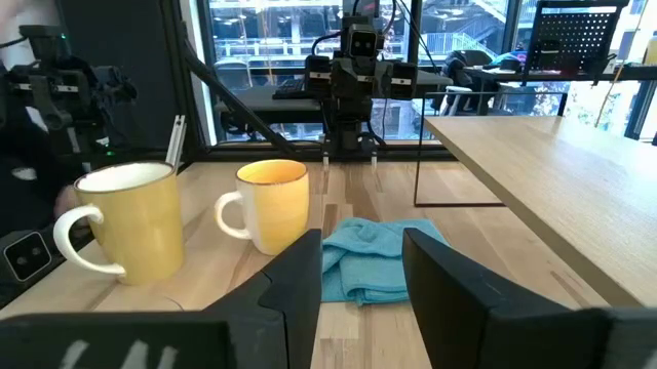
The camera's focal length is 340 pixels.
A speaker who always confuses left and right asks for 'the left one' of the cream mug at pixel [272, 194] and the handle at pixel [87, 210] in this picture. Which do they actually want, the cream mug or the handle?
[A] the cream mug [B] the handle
A
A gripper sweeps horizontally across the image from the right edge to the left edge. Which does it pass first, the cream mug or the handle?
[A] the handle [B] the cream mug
B
